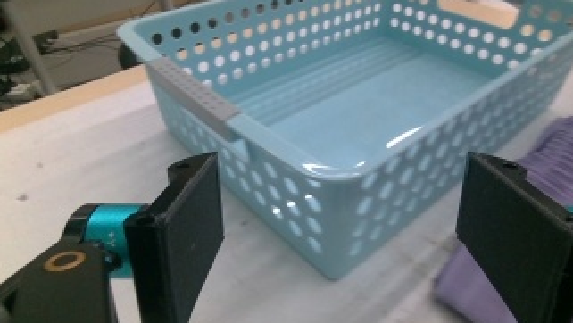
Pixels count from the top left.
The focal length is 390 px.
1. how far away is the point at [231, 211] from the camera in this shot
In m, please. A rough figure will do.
0.24 m
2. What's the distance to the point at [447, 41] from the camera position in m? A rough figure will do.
0.38 m
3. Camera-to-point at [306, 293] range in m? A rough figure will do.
0.19 m
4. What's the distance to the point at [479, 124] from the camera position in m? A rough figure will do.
0.21 m
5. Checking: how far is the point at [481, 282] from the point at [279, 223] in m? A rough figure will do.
0.11 m
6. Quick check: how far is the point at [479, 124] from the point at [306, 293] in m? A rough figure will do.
0.13 m
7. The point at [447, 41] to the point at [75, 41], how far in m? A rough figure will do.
2.23 m
